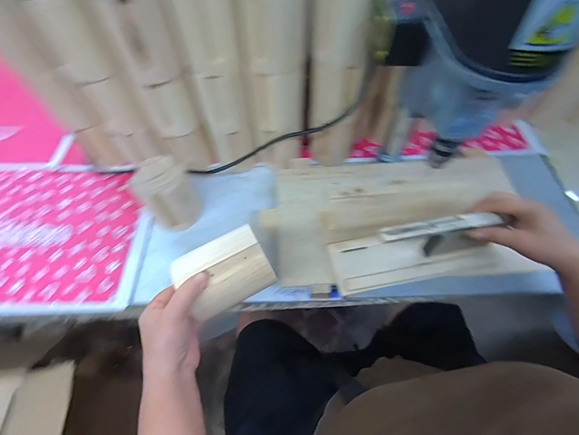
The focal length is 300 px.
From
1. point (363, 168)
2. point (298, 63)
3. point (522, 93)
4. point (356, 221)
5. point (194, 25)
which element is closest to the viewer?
point (522, 93)

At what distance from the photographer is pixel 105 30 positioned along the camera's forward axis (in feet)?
1.130

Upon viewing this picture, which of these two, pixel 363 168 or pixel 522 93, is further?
pixel 363 168

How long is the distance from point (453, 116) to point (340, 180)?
0.237 metres

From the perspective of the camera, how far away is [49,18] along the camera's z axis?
1.107 feet

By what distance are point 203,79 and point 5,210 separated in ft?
1.456

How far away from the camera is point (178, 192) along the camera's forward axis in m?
0.448

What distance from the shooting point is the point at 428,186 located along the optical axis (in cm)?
49.1

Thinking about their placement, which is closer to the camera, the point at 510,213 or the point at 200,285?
the point at 200,285

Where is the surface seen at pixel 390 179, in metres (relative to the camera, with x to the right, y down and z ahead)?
(0.171, -0.064, 0.509)

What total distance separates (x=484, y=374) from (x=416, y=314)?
30.1 centimetres

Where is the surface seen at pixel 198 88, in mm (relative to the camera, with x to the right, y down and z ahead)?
(-127, -180, 422)

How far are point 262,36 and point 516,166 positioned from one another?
53.1cm

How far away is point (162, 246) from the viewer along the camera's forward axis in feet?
1.613

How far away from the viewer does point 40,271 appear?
0.467 metres

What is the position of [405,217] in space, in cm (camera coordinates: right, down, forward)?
(18.1, 0.0, 46.9)

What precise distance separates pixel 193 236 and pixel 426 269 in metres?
0.362

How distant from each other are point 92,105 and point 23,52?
0.294ft

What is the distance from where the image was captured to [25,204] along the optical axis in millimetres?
538

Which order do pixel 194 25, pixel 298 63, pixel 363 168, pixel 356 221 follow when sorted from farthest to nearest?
pixel 363 168 > pixel 356 221 > pixel 298 63 > pixel 194 25

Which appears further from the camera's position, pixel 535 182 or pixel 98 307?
pixel 535 182

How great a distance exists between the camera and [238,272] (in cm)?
32.6

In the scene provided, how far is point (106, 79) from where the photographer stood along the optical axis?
405mm
